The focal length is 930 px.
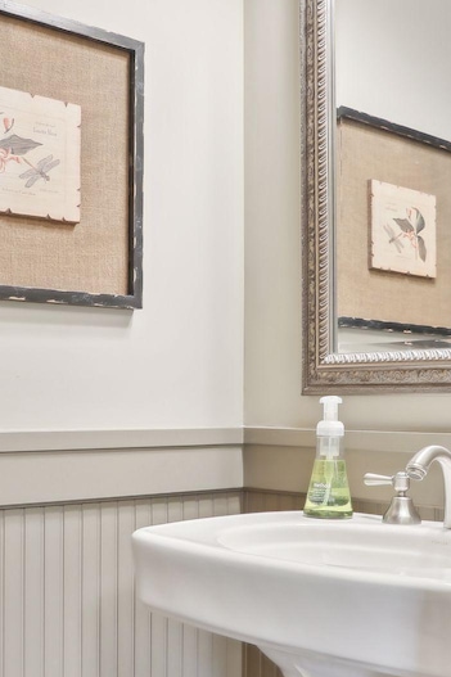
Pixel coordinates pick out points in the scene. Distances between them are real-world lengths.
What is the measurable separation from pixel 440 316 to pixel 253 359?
41cm

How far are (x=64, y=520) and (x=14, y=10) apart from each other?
0.79 metres

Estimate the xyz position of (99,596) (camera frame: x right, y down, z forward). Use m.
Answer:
(-0.21, 0.42, 1.49)

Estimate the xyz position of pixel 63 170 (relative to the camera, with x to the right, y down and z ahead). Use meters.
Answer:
(-0.26, -0.27, 1.49)

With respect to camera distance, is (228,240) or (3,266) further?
(228,240)

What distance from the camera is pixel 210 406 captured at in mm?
1694

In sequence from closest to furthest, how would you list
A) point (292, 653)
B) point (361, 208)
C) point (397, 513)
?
point (292, 653)
point (397, 513)
point (361, 208)

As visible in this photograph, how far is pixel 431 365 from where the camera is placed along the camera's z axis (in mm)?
1452

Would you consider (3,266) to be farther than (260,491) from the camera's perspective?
No

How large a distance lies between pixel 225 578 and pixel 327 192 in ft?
2.58

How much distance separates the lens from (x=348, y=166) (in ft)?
5.26

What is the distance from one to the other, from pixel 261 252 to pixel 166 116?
30cm

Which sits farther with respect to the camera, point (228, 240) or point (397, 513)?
point (228, 240)

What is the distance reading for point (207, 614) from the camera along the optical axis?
1.09 m

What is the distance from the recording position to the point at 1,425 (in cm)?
140

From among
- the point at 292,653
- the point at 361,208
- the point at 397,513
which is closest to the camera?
the point at 292,653

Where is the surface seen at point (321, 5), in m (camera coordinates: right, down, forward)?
(0.16, -0.57, 1.66)

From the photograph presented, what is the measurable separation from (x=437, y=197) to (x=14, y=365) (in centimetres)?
70

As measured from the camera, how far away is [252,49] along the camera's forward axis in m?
1.80

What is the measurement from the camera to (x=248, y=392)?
1751 millimetres

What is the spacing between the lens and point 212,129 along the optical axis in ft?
5.74

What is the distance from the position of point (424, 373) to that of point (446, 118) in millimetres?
391

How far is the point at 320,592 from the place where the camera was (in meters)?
0.98
